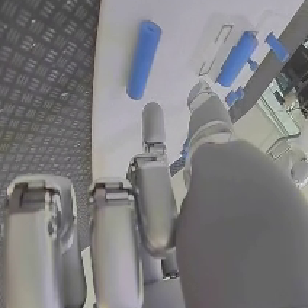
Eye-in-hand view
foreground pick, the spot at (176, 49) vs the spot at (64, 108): The spot at (64, 108)
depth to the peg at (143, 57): 13 centimetres
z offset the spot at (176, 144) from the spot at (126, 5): 27 centimetres
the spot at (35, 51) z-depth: 10 centimetres
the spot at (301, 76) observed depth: 133 centimetres
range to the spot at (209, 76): 23 centimetres
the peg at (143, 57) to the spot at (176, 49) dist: 5 centimetres
